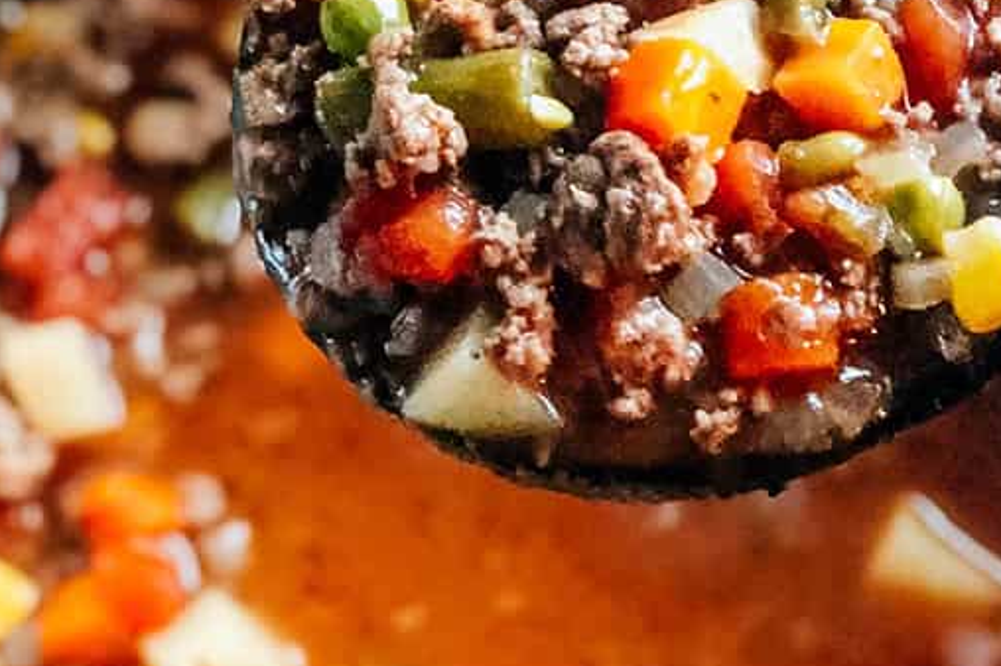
### Tell which is farther away: the surface at <623, 464> or the surface at <36, 404>.
a: the surface at <623, 464>
b: the surface at <36, 404>
b: the surface at <36, 404>

### I'd like the distance from the camera to the ground beef crumble at <406, 121>.
a: 66.0 centimeters
b: 39.8 centimeters
b: 39.8 centimeters

### How far away does the surface at <881, 377> sit from the point where this was shot?
a: 41.0 centimeters
b: 10.5 centimeters
c: 20.8 centimeters
d: 5.3 centimeters
a: 41.0 centimeters

### Find the depth of the surface at <607, 570>.
a: 96.4 centimeters
b: 22.5 centimeters
c: 46.6 centimeters
c: 46.6 centimeters

